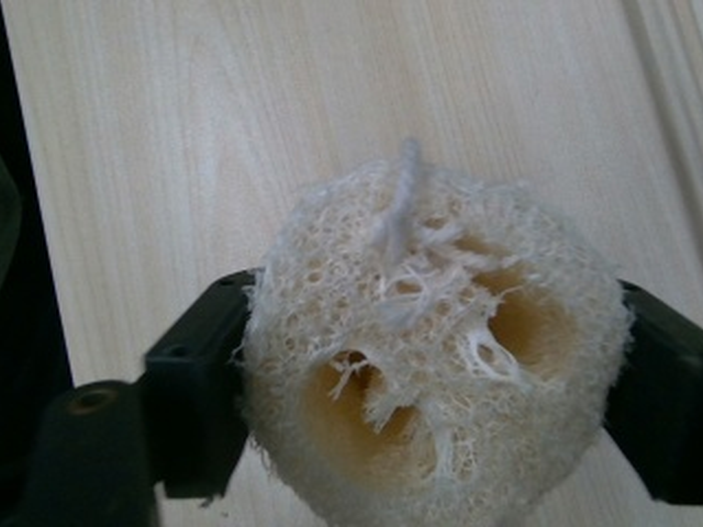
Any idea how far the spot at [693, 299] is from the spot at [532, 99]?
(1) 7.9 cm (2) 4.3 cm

(1) 7.9 cm

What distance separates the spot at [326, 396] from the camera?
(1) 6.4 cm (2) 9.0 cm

(1) 6.4 cm

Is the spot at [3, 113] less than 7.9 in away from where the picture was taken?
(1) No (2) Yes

(1) No

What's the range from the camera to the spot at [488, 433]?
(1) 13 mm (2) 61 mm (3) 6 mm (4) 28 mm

(2) 61 mm

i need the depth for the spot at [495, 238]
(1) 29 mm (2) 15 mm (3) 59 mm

(3) 59 mm

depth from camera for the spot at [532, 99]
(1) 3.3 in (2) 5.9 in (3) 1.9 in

(2) 5.9 in

